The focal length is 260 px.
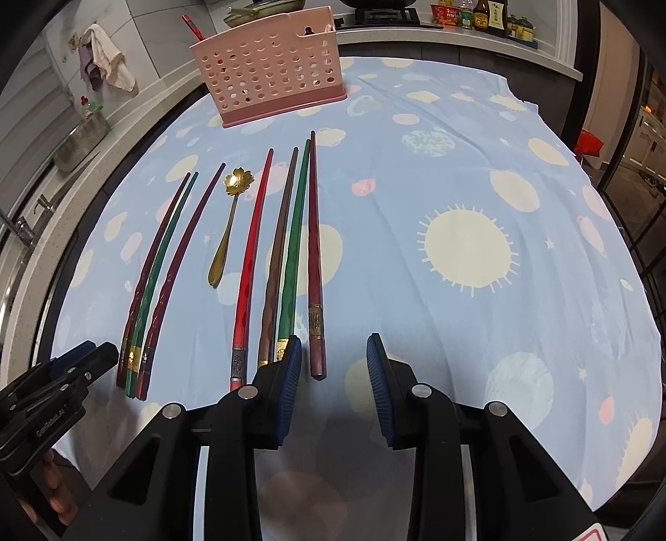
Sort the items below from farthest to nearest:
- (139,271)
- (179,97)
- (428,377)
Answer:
(179,97) → (139,271) → (428,377)

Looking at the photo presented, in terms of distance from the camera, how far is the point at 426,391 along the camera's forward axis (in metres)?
0.076

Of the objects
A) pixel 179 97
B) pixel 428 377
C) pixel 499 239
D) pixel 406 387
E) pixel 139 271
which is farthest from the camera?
pixel 179 97

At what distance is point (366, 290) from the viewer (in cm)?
14.5

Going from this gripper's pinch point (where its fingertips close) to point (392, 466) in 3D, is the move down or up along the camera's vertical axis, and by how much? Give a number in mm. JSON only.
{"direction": "down", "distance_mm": 51}

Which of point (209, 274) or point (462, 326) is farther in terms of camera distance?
point (209, 274)

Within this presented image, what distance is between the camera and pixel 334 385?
0.399ft

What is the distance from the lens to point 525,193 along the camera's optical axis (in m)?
0.162

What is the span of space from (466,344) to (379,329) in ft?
0.156

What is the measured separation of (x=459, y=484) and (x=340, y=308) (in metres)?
0.109

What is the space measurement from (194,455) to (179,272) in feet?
0.504

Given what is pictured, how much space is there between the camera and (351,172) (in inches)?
7.78

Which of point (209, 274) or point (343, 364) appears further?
point (209, 274)

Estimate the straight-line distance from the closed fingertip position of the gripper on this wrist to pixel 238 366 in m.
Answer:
0.056

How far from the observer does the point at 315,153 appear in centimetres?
22.0

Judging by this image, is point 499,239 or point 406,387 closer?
point 406,387

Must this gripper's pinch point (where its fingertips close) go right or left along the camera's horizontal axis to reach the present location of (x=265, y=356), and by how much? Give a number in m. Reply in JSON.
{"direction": "left", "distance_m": 0.038}

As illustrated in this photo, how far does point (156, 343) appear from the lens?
0.148 metres

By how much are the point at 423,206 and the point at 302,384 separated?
13.8 centimetres

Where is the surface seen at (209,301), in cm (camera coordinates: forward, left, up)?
(15.8, 8.4, -1.4)

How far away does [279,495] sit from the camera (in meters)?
0.095

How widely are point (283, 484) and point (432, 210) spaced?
7.46 inches

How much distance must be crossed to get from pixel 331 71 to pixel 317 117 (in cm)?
7.8

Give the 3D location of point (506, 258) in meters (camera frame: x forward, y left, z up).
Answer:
(0.138, -0.110, 0.014)

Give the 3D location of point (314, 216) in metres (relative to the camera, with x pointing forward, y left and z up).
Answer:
(0.177, 0.014, 0.044)

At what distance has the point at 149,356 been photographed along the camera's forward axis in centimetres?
14.4

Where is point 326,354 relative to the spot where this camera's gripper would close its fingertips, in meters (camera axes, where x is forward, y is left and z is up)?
(0.001, 0.005, -0.002)
